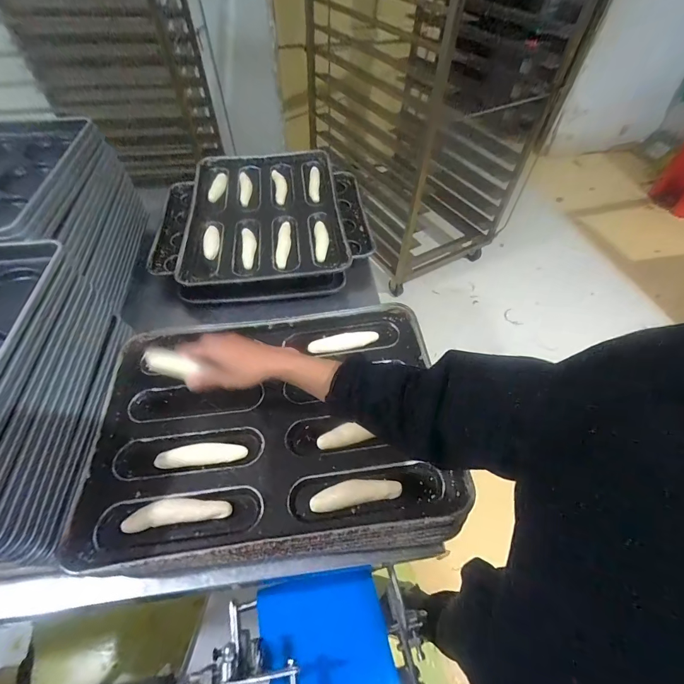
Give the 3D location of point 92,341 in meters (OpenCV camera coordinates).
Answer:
(-0.400, -0.001, 0.570)

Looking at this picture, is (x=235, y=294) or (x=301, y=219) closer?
(x=235, y=294)

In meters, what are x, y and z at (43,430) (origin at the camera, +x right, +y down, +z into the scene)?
(-0.382, 0.113, 0.455)

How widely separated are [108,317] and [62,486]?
11.42 inches

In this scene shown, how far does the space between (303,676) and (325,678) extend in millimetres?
36

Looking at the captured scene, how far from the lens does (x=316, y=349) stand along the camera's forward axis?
0.637m

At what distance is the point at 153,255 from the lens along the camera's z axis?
860 mm

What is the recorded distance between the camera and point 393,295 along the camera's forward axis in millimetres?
2172

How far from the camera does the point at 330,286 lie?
0.821 meters

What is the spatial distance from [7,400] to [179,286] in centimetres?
40.5

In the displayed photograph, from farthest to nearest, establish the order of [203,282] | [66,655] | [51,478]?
[66,655] > [203,282] > [51,478]

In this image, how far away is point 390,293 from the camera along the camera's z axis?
7.102 feet

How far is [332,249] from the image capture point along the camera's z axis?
2.826 ft

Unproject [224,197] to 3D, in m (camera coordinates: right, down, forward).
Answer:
(-0.328, -0.402, 0.991)

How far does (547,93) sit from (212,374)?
6.048 ft

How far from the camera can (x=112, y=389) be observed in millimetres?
586

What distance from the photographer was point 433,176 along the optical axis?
230.1 centimetres

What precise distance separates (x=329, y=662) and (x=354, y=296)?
2.361ft

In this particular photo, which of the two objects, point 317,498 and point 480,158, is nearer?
point 317,498

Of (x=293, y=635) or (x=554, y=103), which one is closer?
(x=293, y=635)

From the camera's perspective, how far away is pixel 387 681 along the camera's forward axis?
593 mm

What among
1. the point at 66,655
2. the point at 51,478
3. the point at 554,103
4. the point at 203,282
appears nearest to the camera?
the point at 51,478

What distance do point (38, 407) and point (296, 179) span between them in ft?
2.875
